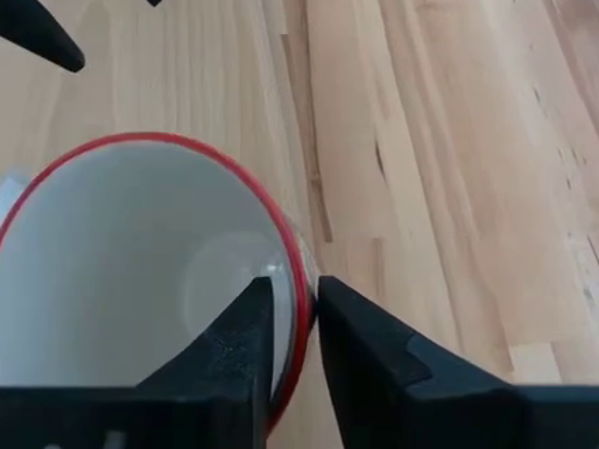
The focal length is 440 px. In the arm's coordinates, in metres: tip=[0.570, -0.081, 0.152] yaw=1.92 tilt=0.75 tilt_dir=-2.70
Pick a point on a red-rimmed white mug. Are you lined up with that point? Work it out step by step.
Red-rimmed white mug: pixel (143, 228)
Spot straight below the gripper: (298, 291)
Error right in the image ≈ -0.046 m
Error up in the image ≈ 0.023 m
Image right, in the arm's axes = (cos(yaw), sin(yaw)) = (cos(1.92), sin(1.92)) = (-0.342, 0.940)
Image up, in the arm's axes = (-sin(yaw), cos(yaw)) = (-0.940, -0.342)
Move = error right × image right + error up × image up = -0.046 × (-0.342, 0.940) + 0.023 × (-0.940, -0.342) = (-0.006, -0.051) m
New position = tip + move = (0.570, -0.081) + (-0.006, -0.051) = (0.564, -0.132) m
Length of the move = √((-0.006)² + (-0.051)²) = 0.051 m
Lined up (within 0.02 m)? 0.051 ≥ 0.02, so no
